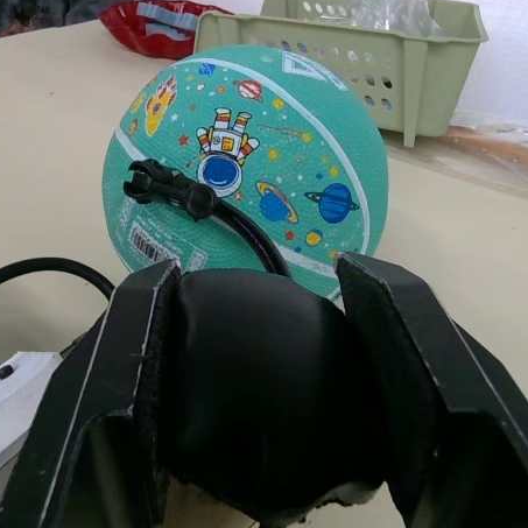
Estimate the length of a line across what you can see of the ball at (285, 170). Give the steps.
Real span ≈ 15.2 cm
Edge pixels: (109, 146), (387, 184)
Span in the image = √((387 − 109)² + (184 − 146)²) = 281 px
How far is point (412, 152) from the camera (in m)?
0.484
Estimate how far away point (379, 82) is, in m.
0.475
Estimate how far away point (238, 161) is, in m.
0.213
